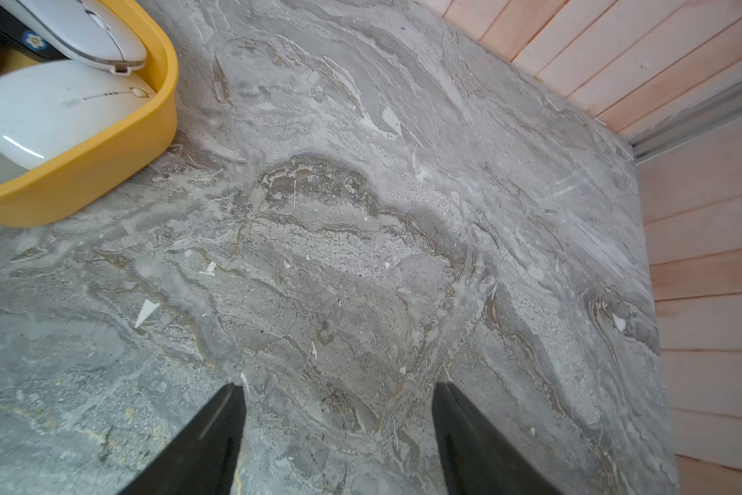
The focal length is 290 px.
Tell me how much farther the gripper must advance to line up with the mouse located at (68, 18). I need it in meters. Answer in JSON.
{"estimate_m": 0.153}
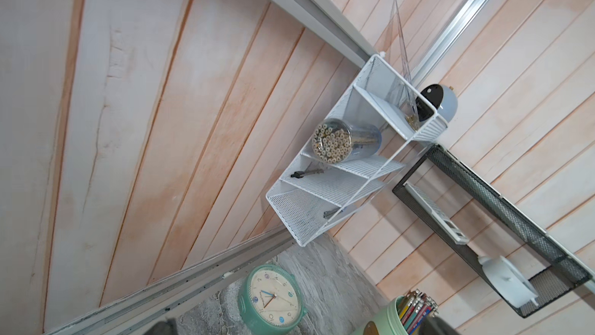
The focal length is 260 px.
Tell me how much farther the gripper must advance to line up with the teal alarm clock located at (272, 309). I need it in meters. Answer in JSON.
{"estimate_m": 0.250}
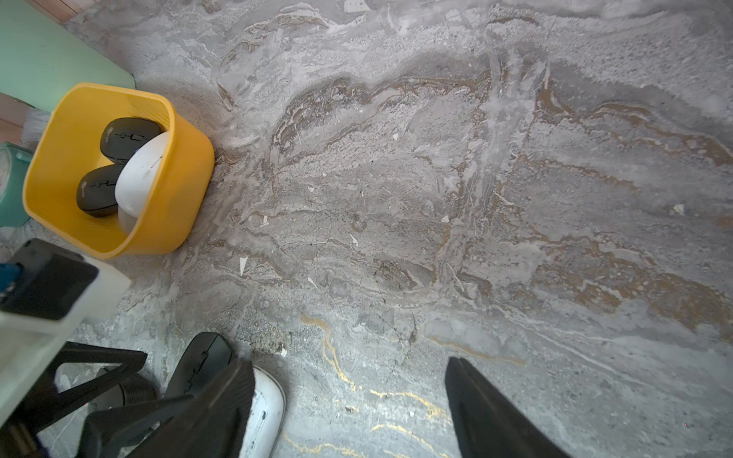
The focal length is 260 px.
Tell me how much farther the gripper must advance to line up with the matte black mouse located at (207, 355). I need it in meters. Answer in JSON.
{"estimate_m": 0.099}
